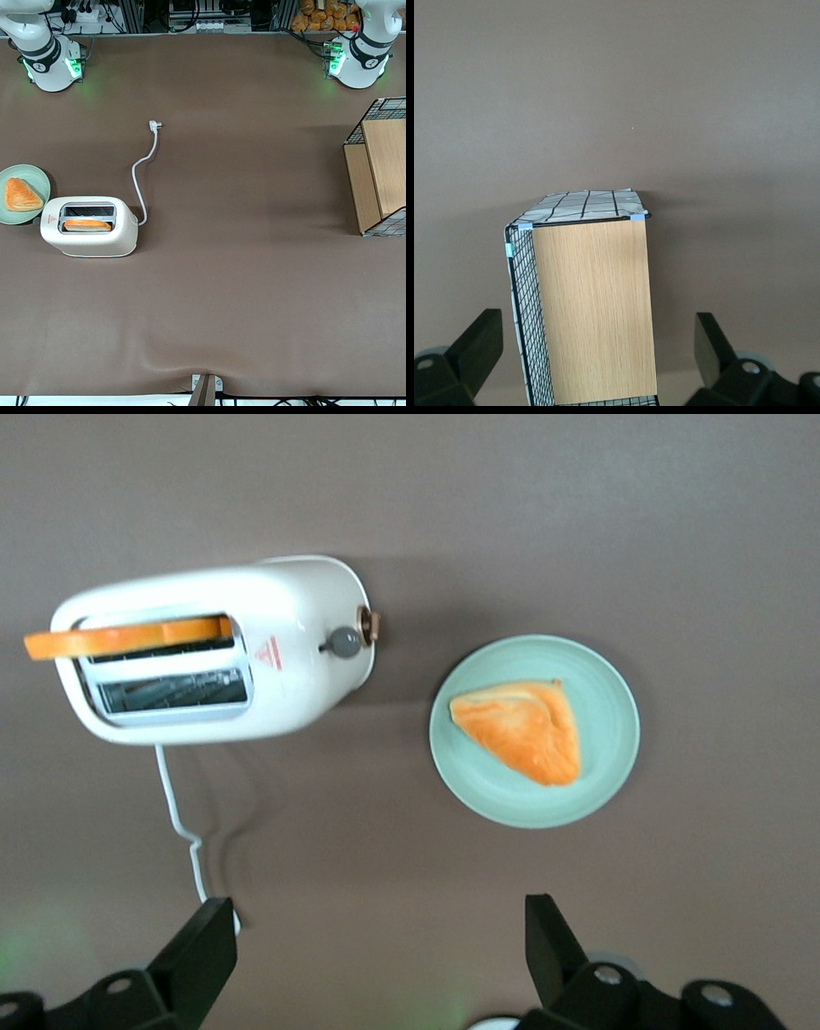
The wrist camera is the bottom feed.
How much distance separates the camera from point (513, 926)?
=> 58.3 cm
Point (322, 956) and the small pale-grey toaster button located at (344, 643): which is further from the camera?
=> Point (322, 956)
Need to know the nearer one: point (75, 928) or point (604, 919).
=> Point (604, 919)
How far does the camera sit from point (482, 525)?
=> 44.6 cm
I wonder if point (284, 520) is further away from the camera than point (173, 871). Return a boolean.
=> False
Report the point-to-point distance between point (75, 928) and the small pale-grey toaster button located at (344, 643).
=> 67.7 cm
